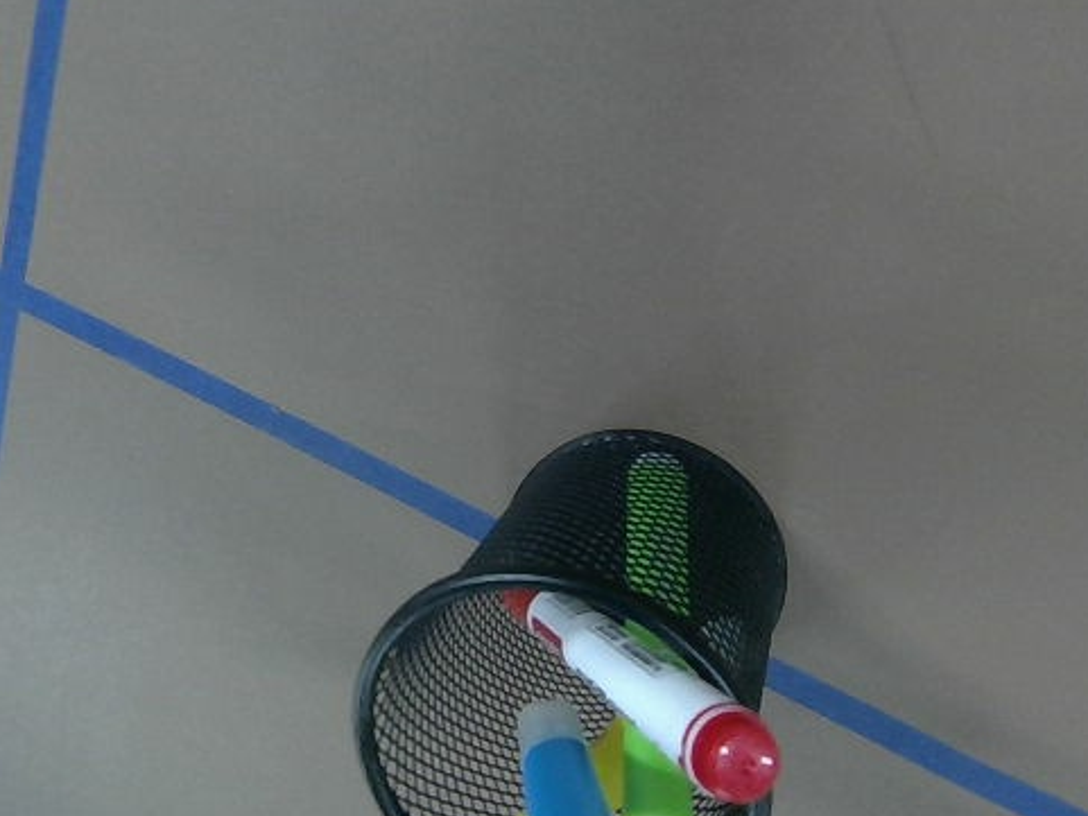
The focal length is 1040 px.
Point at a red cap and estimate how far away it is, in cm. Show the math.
Position in the image: (734, 756)
Opposite edges: (701, 786), (763, 724)
Apparent span = sqrt((763 - 701)^2 + (786 - 724)^2) = 88 px
True span: about 1.4 cm
Distance from the camera = focal length * true span / apparent span = 1040 * 1.4 / 88 = 16.5 cm
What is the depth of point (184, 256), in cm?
32.0
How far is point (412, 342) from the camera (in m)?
0.304
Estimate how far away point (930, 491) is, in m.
0.270
